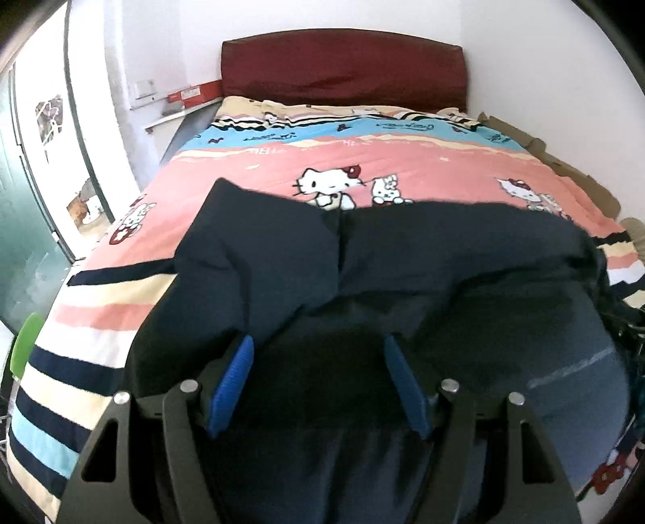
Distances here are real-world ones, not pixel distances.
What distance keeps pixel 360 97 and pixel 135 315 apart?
1.388m

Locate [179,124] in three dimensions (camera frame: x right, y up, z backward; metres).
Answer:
(-0.645, 0.691, -0.870)

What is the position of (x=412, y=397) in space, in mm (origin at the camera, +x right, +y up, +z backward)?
(33, -44, -75)

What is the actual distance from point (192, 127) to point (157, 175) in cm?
56.6

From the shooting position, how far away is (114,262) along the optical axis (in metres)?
0.315

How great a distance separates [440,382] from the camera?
73 mm

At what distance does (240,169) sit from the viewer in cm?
54.6

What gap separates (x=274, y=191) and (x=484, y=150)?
2.640 feet

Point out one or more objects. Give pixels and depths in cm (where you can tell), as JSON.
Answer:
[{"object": "dark red headboard", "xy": [343, 68], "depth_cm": 97.8}, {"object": "large dark navy garment", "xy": [363, 274]}, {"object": "glass door", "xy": [28, 201]}]

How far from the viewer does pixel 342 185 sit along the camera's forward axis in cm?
46.1

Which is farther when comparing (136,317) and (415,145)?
(415,145)

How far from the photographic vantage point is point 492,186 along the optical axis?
48.3 centimetres

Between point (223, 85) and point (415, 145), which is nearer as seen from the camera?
point (415, 145)

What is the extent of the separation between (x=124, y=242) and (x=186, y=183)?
237 millimetres

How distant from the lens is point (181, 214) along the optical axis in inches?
15.87

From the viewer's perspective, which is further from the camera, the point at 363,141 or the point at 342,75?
the point at 342,75

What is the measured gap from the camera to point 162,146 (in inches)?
36.34

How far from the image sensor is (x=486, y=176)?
20.78 inches
